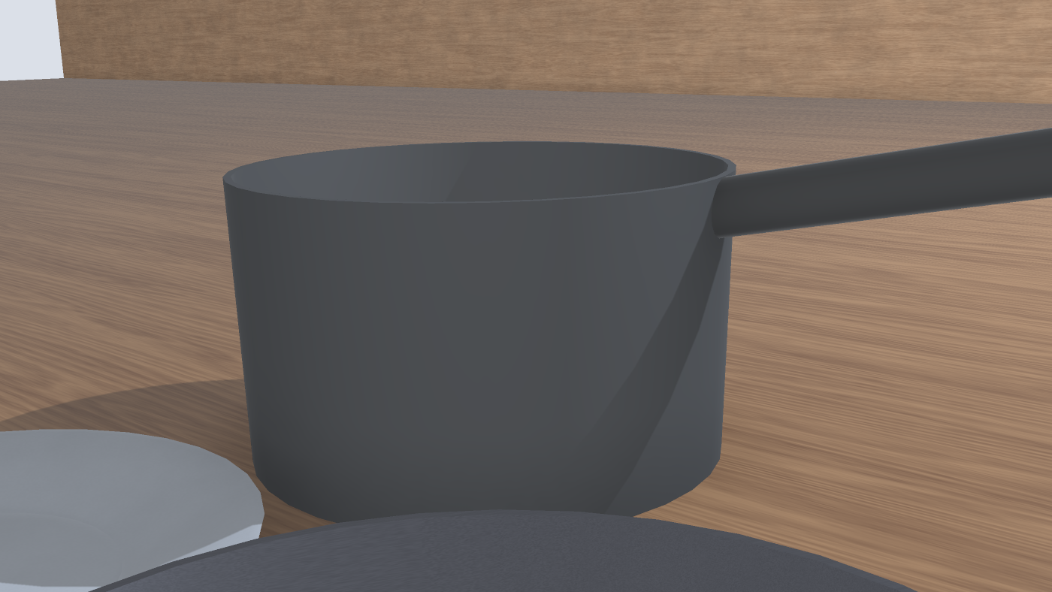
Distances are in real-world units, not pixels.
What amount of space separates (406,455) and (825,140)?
1425mm

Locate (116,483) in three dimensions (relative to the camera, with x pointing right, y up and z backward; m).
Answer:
(-0.147, -0.068, -0.403)

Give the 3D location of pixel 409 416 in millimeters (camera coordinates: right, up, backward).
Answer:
(-38, -40, -371)

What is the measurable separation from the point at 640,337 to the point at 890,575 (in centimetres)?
10.9

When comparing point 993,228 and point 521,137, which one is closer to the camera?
point 993,228

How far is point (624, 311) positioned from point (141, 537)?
6.92 inches

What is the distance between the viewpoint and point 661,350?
386 millimetres

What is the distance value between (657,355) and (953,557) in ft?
0.377

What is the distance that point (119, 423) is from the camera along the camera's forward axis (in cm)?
49.9

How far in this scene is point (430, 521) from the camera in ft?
0.949

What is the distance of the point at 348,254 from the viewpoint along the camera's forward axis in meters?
0.363

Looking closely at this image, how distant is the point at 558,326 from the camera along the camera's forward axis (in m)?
0.364

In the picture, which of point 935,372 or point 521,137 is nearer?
point 935,372

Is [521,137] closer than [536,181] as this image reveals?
No

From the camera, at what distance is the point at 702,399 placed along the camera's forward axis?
0.412 metres

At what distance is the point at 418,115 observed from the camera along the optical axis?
7.646 ft

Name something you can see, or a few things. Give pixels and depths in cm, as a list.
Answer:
- pot (527, 310): 36.0 cm

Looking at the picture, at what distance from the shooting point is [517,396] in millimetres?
367
